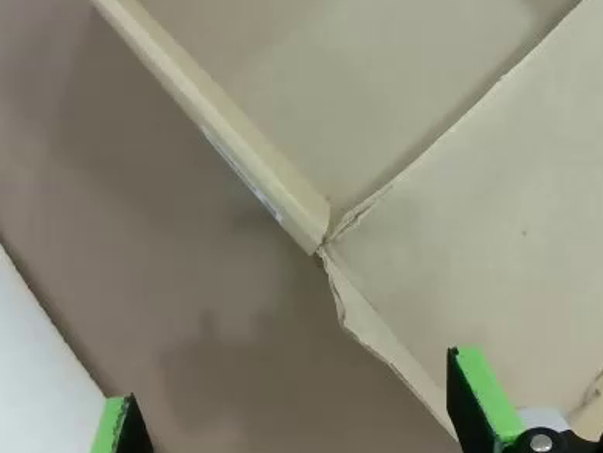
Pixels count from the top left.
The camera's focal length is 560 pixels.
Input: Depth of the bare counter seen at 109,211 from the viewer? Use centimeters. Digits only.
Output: 31.0
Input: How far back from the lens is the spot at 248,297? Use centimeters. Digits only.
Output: 30.7
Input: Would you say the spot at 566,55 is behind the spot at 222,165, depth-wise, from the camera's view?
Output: no
